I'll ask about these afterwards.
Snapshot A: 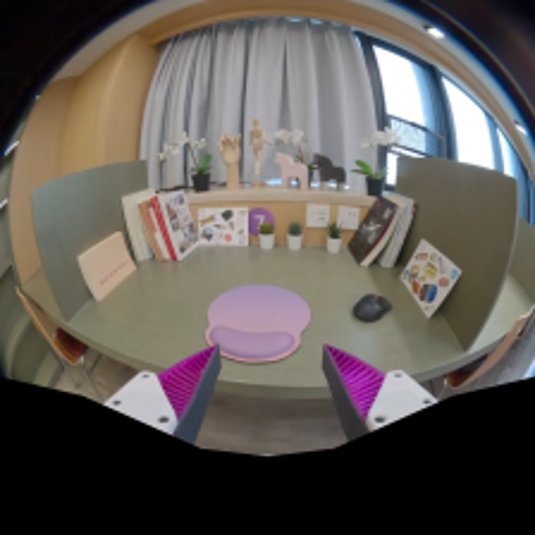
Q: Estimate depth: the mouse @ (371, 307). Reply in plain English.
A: 41.7 cm or so.
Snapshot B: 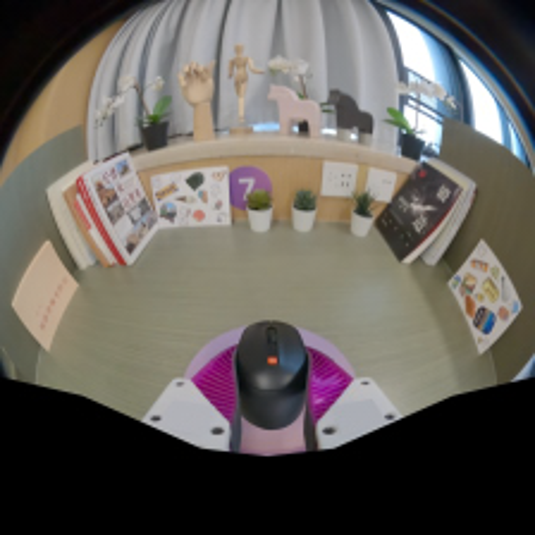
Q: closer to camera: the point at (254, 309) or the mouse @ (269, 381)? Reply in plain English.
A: The closer one is the mouse @ (269, 381).
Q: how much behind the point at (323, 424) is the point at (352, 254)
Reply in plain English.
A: Close to 37.2 cm.
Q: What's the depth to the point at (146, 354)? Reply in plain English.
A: I'd estimate 26.0 cm.
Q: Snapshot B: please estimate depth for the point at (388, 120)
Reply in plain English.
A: 39.3 cm, roughly.
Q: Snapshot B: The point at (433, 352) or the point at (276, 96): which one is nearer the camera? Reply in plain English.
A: The point at (433, 352), by the look of it.
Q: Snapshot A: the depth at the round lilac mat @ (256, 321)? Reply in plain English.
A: Approximately 43.1 cm.
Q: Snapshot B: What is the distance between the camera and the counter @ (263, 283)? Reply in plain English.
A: The camera is 37.5 cm from the counter @ (263, 283).
